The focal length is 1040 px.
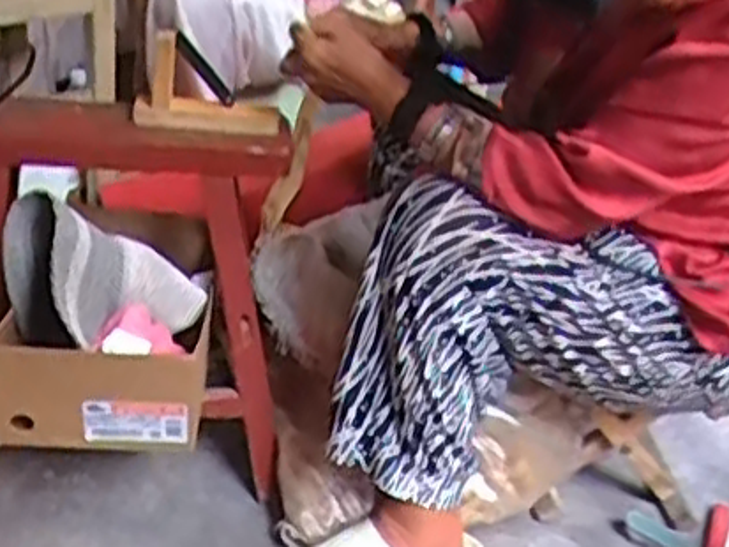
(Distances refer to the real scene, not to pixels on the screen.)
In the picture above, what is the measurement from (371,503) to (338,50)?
0.50 metres

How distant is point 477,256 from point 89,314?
1.341 feet

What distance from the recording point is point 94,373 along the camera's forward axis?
3.455 feet

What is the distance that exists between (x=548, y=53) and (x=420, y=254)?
240 millimetres

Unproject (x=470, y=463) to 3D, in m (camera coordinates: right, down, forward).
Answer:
(0.113, 0.202, 1.104)

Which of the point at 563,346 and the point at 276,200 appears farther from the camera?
the point at 276,200

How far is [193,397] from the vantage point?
1.11 meters

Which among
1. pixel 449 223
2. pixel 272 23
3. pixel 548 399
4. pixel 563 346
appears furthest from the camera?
pixel 272 23

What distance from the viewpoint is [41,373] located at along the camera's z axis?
3.438ft

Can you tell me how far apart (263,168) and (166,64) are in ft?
0.50

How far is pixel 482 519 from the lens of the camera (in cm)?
122.3

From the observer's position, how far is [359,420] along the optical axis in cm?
108.1

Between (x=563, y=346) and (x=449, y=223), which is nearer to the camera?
(x=449, y=223)

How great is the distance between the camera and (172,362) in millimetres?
1061

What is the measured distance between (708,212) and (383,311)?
1.117ft

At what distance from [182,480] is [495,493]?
0.38 m

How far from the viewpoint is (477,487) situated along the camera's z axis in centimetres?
120.0

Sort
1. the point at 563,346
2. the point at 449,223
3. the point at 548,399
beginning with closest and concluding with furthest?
the point at 449,223
the point at 563,346
the point at 548,399

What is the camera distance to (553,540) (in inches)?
49.70

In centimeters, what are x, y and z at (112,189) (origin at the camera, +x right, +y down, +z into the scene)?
(-41.7, -13.9, 170.8)

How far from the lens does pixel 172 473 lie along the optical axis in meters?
1.28

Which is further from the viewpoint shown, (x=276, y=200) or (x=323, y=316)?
(x=276, y=200)

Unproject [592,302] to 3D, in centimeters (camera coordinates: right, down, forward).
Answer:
(23.1, 3.0, 105.1)
